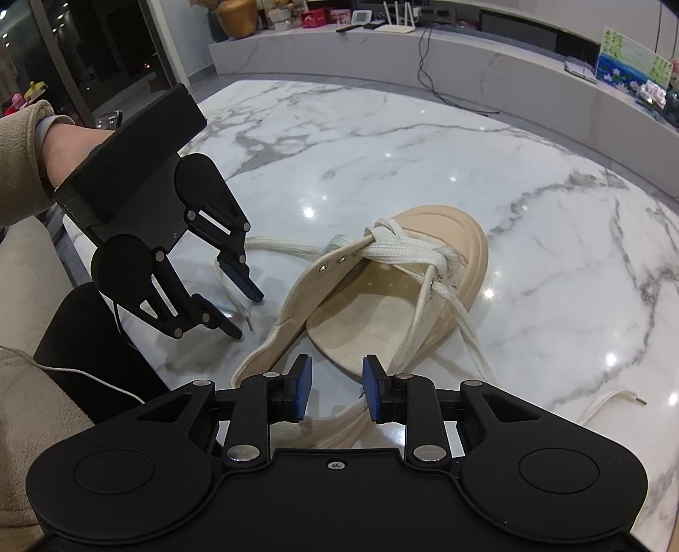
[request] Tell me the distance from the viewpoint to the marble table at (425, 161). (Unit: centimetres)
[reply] Approx. 37.9 cm.
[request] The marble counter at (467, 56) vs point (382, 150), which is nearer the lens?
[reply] Point (382, 150).
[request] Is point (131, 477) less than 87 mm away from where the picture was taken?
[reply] Yes.
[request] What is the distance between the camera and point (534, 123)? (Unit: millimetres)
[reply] Approx. 1132 mm.
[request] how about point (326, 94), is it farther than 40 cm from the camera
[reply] Yes.
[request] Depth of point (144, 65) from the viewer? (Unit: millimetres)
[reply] Approx. 2213 mm.
